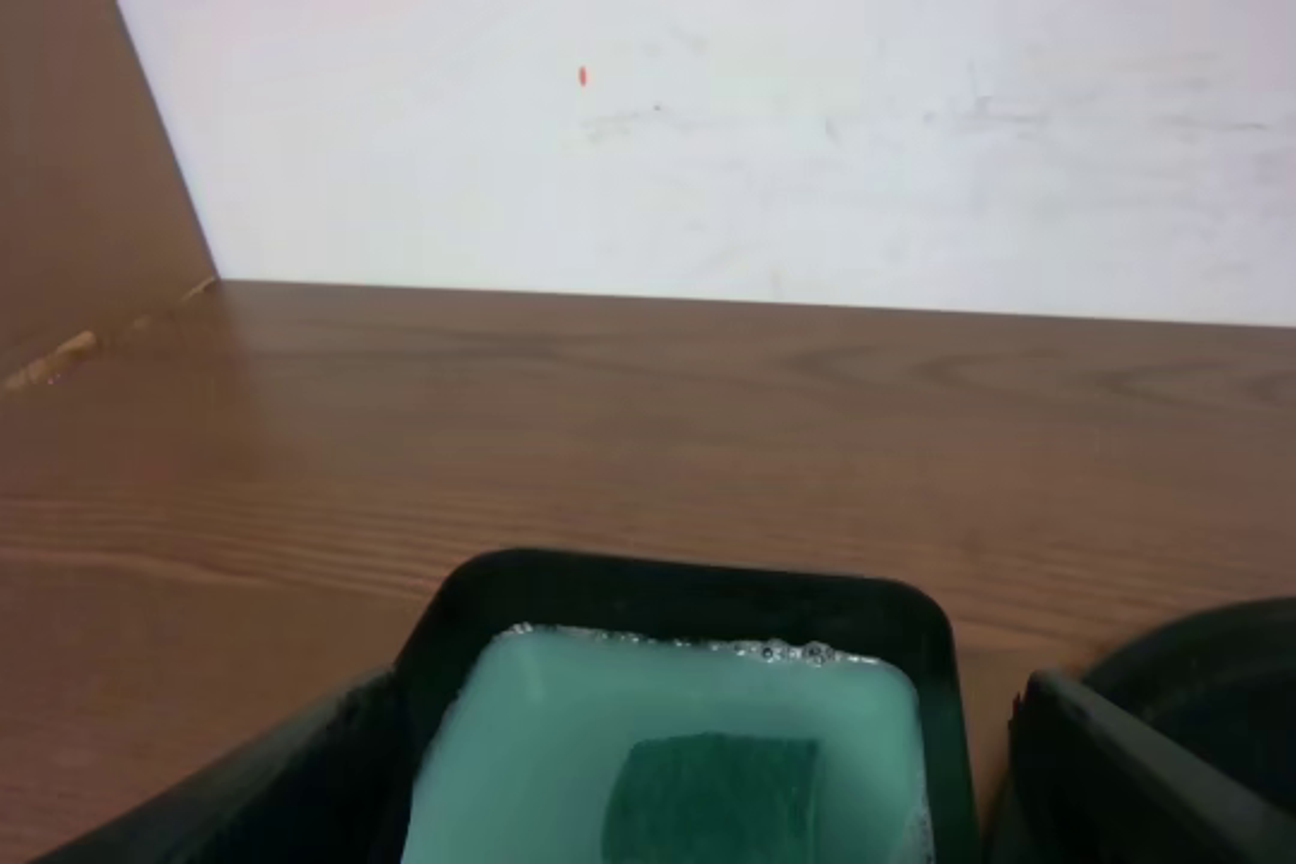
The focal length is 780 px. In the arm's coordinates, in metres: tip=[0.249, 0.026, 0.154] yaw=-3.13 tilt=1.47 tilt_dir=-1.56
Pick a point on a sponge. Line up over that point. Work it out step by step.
Sponge: pixel (714, 800)
Spot straight below the gripper: below the picture
Error right in the picture ≈ 0.000 m
Error up in the picture ≈ 0.076 m
Picture right, in the arm's axes = (cos(yaw), sin(yaw)) = (cos(-3.13), sin(-3.13)) = (-1.000, -0.012)
Picture up, in the arm's axes = (-sin(yaw), cos(yaw)) = (0.012, -1.000)
Move = error right × picture right + error up × picture up = 0.000 × (-1.000, -0.012) + 0.076 × (0.012, -1.000) = (0.001, -0.076) m
Goal = tip + move = (0.249, 0.026) + (0.001, -0.076) = (0.250, -0.050) m
Distance to move = √(0.001² + (-0.076)²) = 0.076 m
Lined up already (within 0.02 m)? 0.076 ≥ 0.02, so no
